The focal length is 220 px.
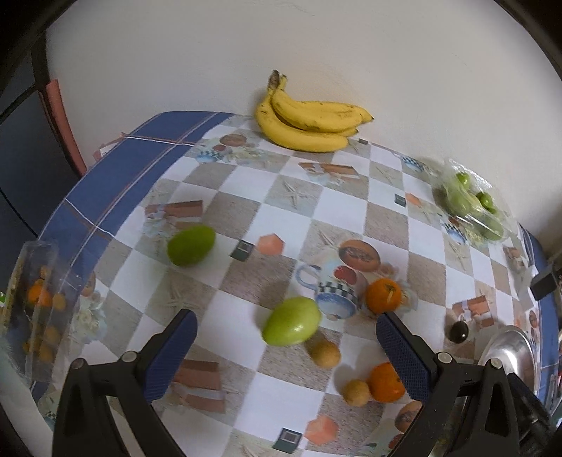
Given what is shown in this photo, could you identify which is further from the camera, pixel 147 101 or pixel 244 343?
pixel 147 101

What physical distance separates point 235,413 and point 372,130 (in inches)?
19.87

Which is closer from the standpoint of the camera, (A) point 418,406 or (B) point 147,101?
(A) point 418,406

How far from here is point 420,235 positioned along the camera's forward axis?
0.868 feet

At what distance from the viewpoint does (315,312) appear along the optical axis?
0.586 ft

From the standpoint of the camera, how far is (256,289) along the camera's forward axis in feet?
0.709

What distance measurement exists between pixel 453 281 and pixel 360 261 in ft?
0.486

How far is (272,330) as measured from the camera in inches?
6.61

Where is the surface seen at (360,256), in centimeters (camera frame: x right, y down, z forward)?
(8.9, 1.1, 24.3)

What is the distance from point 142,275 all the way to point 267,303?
0.152m

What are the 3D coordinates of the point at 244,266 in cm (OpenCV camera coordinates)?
(-4.3, 2.1, 22.8)

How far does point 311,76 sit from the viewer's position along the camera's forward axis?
321 mm

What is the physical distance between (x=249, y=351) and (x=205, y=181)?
0.240m

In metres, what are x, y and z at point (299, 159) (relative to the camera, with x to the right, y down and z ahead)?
(0.023, -0.145, 0.334)

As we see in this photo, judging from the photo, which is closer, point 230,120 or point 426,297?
point 426,297

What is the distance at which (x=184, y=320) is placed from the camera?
0.091 meters

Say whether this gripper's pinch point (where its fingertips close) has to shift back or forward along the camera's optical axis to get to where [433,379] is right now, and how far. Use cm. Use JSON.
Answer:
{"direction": "back", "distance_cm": 7.7}

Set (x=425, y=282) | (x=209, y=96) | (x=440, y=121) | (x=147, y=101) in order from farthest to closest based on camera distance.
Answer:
1. (x=147, y=101)
2. (x=209, y=96)
3. (x=440, y=121)
4. (x=425, y=282)

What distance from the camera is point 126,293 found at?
198mm

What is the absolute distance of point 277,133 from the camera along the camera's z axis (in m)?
0.331

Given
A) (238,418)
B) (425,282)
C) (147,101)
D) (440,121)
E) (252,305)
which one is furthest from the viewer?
(147,101)

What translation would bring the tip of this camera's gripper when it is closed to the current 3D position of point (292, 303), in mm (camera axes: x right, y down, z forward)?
(6, 13, 47)

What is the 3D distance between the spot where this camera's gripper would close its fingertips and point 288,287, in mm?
89

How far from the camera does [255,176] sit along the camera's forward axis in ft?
0.992

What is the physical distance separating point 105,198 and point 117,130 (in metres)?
0.552

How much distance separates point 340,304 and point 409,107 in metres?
0.390

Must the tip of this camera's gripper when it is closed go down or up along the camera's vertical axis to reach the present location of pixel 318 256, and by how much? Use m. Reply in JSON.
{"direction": "up", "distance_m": 0.024}
